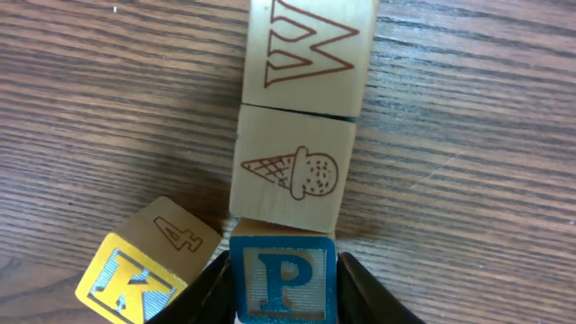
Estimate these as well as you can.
Question: I want to know how far the surface at (448, 162) is from the camera. In centimeters, please. A rough figure will do. Tell me briefly.
Answer: Estimated at 10 cm.

Question: which is nearer, the surface at (328, 281) or the surface at (151, 199)
Tell me briefly.
Answer: Closer: the surface at (328, 281)

Question: depth check: the surface at (451, 243) vs the surface at (328, 283), which is farther
Answer in a sentence.
Answer: The surface at (451, 243) is farther.

Question: What is the depth value of the surface at (442, 77) (centimeters)? A rough figure will do. Tell me briefly.
Answer: Looks like 9 cm.

Question: Camera distance of the surface at (96, 96) (centimeters)? A rough figure will do. Tell me briefly.
Answer: 11 cm or so.

